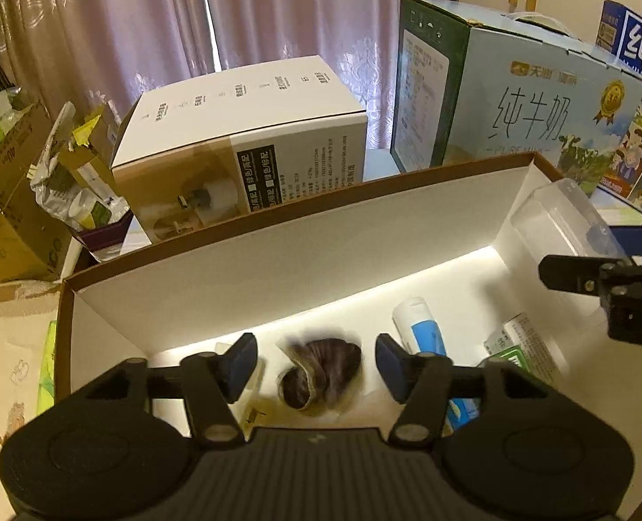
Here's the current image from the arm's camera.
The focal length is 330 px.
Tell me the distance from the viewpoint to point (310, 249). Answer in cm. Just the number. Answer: 20.1
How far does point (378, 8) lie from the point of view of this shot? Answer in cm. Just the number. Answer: 85.0
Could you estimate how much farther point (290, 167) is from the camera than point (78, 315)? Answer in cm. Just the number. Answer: 7.2
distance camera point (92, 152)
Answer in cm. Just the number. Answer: 56.6
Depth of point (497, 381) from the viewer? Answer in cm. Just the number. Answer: 7.6
